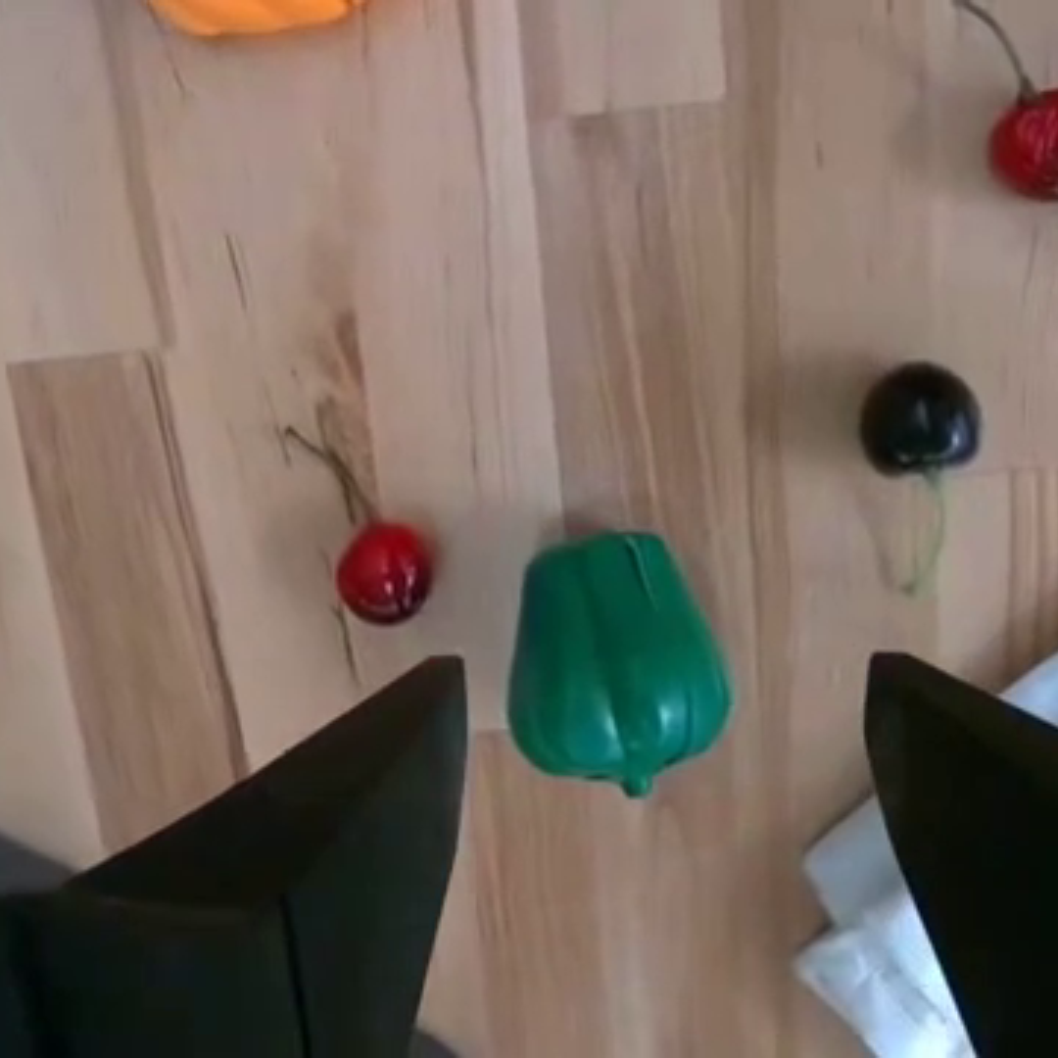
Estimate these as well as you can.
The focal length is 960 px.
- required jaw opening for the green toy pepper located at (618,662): 1.8 in
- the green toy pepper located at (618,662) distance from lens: 7.6 in
